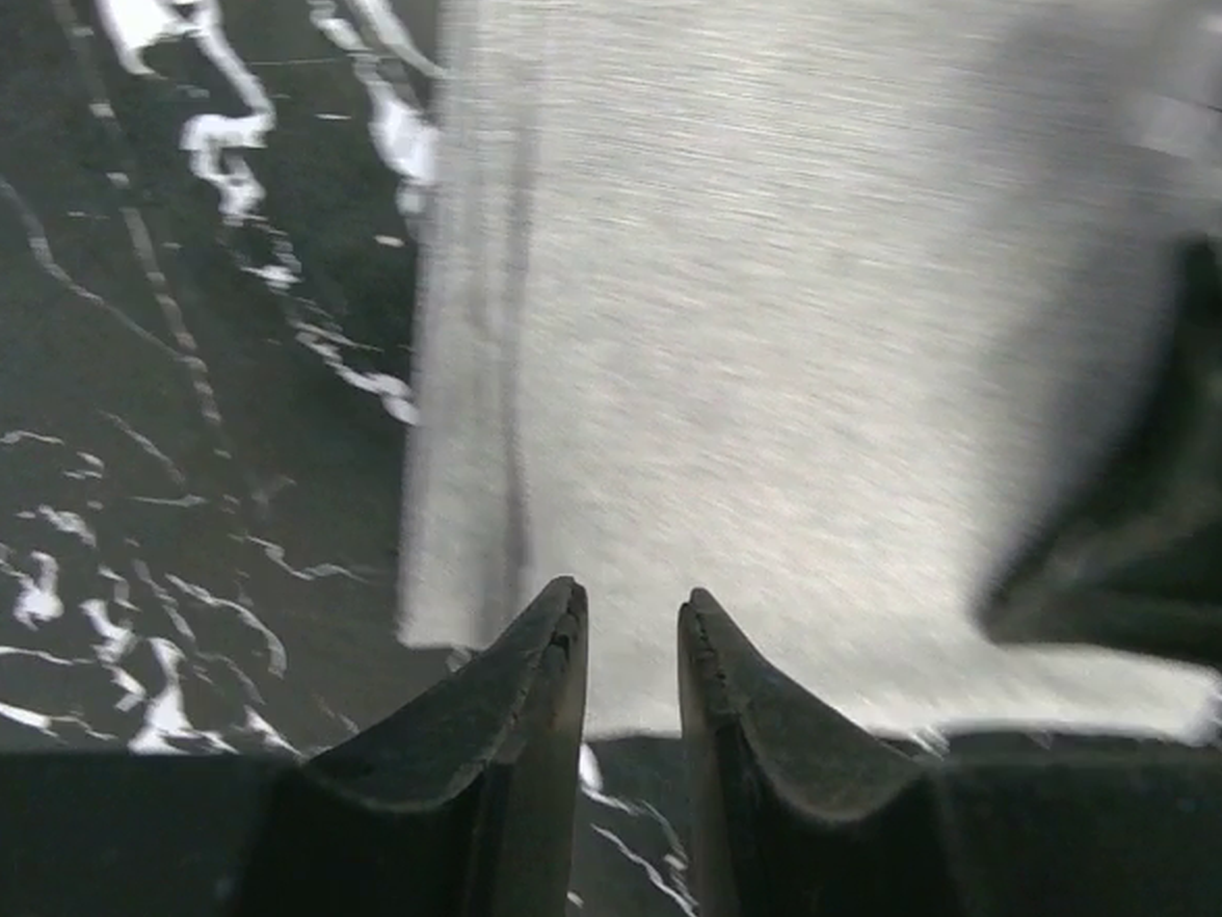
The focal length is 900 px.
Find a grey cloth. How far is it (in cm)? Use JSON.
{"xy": [797, 381], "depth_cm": 23.6}
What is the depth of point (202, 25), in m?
0.19
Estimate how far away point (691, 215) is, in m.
0.22
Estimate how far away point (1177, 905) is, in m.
0.03
